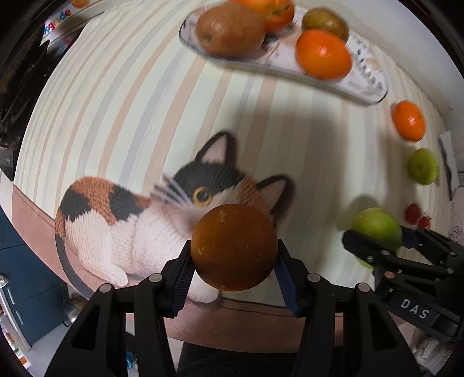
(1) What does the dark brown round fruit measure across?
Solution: 0.047 meters
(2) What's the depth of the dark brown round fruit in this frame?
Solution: 0.084 meters
